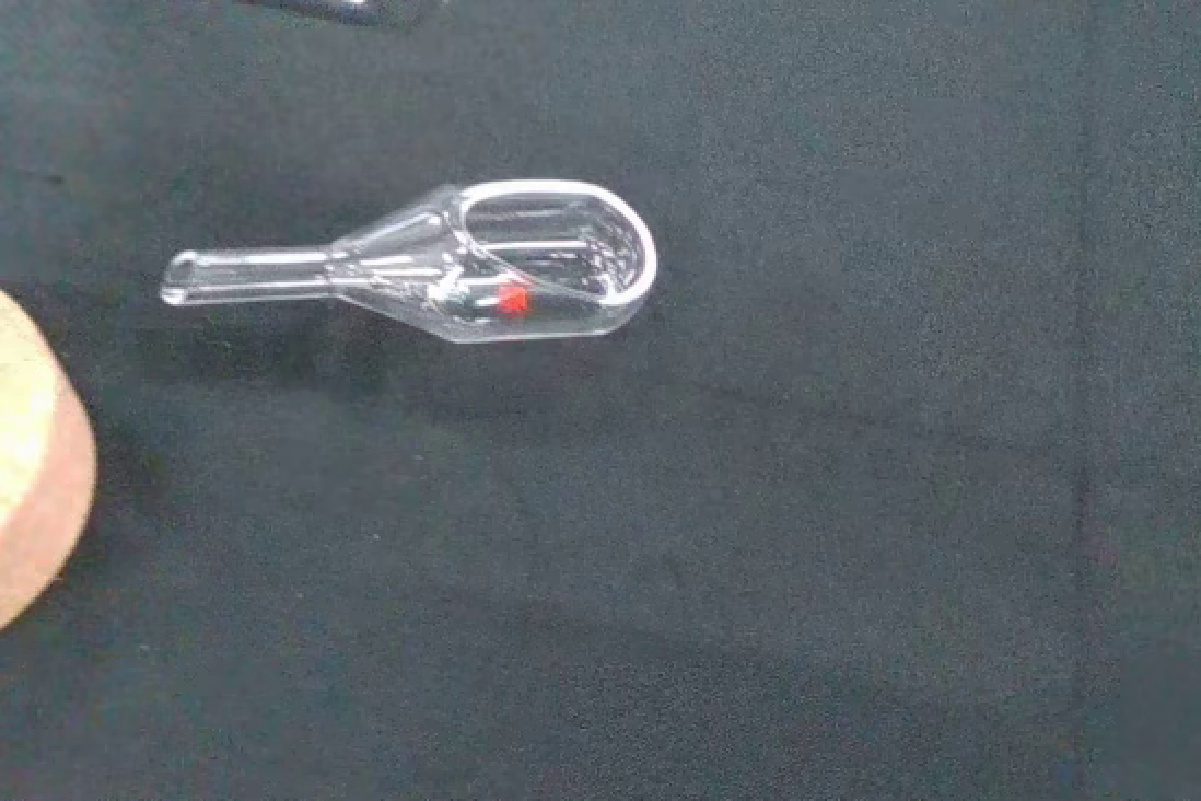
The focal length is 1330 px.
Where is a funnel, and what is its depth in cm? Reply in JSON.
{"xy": [521, 257], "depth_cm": 30.1}
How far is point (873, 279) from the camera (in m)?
0.34
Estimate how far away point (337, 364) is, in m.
0.30
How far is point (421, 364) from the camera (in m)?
0.31
